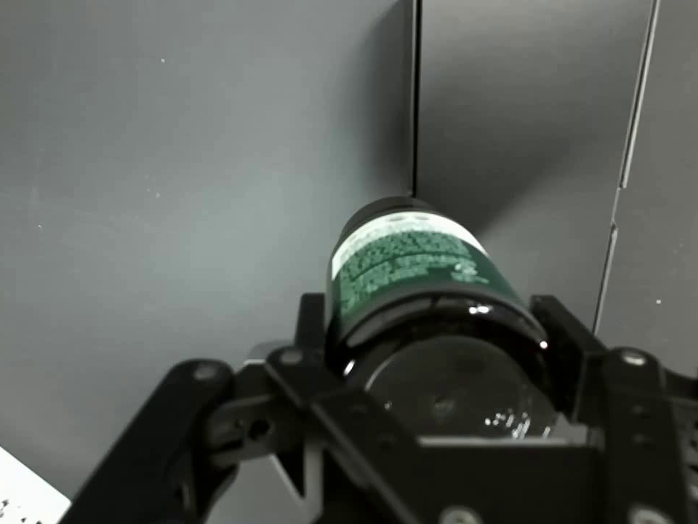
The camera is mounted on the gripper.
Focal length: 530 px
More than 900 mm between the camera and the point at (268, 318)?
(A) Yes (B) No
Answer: (B)
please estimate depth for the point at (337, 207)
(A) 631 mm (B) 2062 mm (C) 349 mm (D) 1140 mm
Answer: (C)
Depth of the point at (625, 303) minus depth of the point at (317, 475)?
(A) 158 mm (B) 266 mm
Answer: (B)
